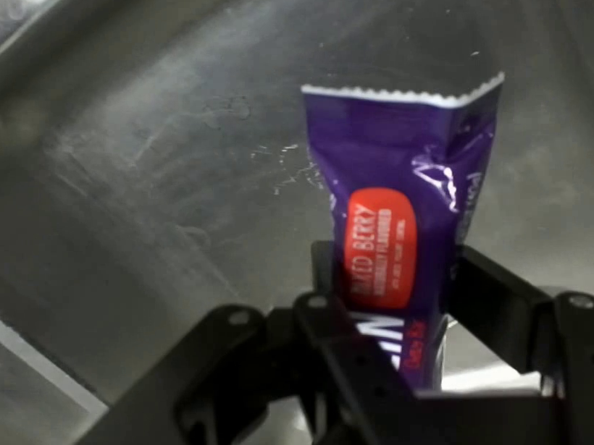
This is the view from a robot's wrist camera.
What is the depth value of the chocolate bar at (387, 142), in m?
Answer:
0.126 meters
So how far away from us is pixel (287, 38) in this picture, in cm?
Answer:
31.1 centimeters
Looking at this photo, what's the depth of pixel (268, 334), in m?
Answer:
0.122 meters
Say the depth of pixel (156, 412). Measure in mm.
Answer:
90 millimeters
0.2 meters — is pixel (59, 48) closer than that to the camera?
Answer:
no
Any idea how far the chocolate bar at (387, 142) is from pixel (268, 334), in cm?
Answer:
5.3 centimeters
